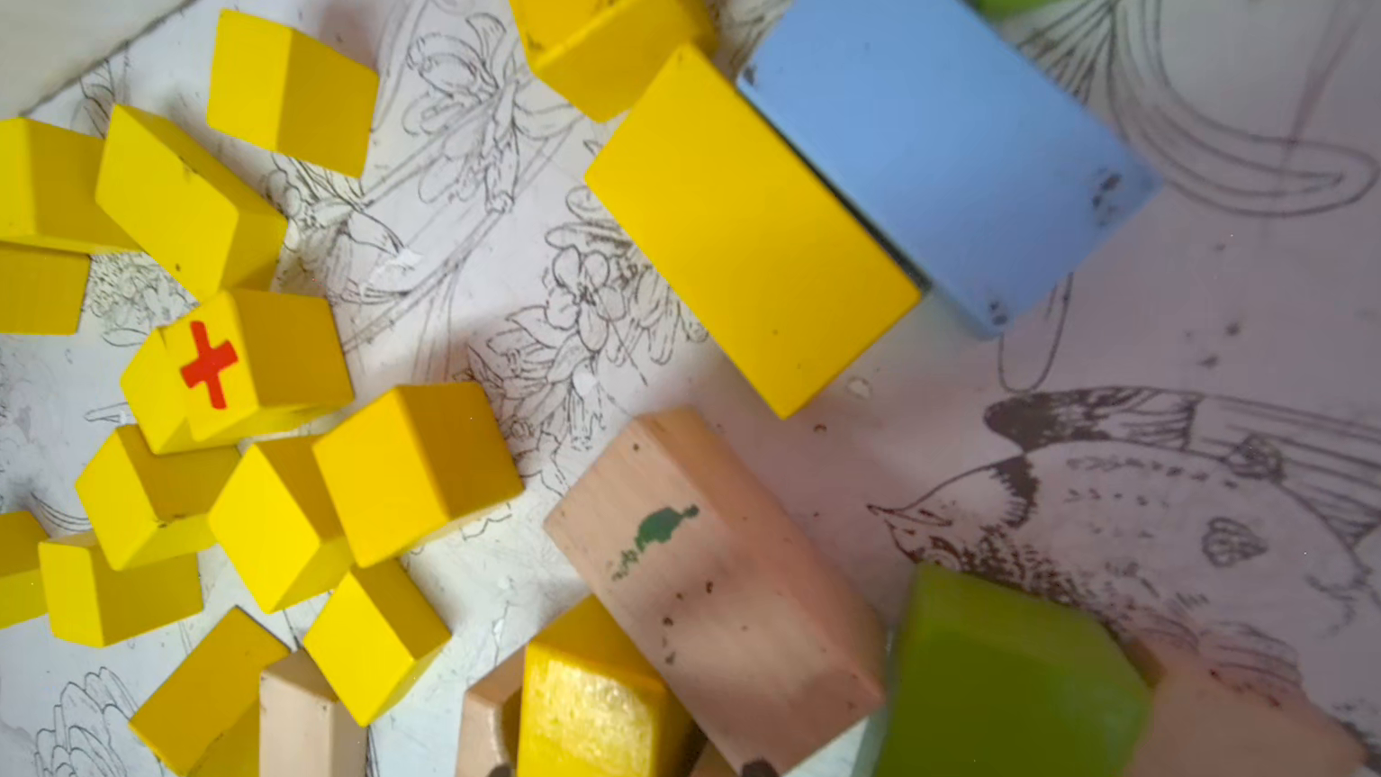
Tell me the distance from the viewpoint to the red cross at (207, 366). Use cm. ~15.1cm
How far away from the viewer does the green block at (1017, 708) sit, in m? ~0.086m
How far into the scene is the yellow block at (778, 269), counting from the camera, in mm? ~108mm
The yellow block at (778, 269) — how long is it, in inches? ~2.3in
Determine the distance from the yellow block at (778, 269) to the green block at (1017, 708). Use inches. ~2.9in
